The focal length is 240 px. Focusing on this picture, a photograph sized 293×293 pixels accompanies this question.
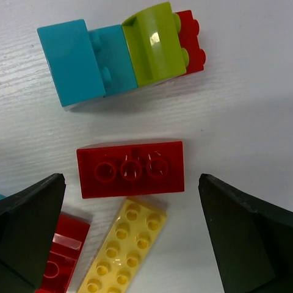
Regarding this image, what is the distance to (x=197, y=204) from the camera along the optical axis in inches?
6.86

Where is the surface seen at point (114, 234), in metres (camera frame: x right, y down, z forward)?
(-0.022, 0.061, 0.165)

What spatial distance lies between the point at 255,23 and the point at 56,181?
0.510 ft

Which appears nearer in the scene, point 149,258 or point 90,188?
point 90,188

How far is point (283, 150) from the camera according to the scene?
0.170 m

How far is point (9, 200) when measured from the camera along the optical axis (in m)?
0.098

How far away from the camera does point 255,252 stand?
83 mm

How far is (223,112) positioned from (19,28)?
0.142m

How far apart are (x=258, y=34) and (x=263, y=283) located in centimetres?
14.2

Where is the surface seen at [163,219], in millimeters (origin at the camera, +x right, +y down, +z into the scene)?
(11, 50, 166)

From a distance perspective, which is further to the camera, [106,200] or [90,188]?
[106,200]

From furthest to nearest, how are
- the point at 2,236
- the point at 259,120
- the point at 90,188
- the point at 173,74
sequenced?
the point at 259,120
the point at 90,188
the point at 173,74
the point at 2,236

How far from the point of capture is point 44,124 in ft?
0.517

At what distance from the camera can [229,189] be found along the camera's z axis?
0.115 meters

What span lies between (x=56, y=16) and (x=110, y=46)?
0.064 meters

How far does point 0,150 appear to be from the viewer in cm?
15.9

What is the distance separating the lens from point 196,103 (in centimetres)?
16.1
